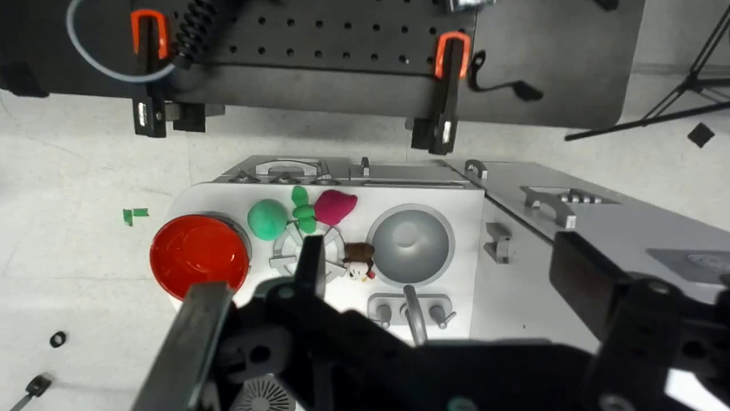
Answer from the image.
(1) Estimate how far from the lens the pink toy located at (x=335, y=203) is. Reply in plain English.
Solution: 0.709 m, roughly.
(2) Find the true width of the green toy located at (x=267, y=216). Reply in plain English.
Solution: 0.067 m or so.
(3) I'd like to know the width of the pink toy located at (x=335, y=203). Reply in plain English.
Solution: About 0.065 m across.
